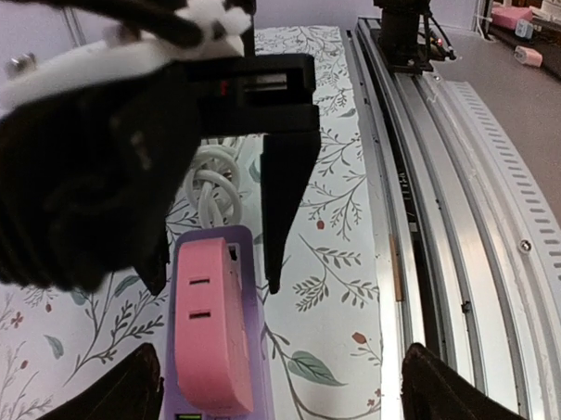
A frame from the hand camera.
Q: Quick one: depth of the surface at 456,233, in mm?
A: That's 209 mm.
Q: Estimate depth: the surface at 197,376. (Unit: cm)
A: Roughly 8.2 cm.
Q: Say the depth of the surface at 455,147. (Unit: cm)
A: Somewhere near 27.5 cm.
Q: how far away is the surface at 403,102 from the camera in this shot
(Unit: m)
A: I'd say 0.339 m.
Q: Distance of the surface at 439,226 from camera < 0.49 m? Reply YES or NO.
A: YES.
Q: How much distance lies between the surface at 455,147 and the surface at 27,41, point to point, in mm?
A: Roughly 875 mm in a straight line.
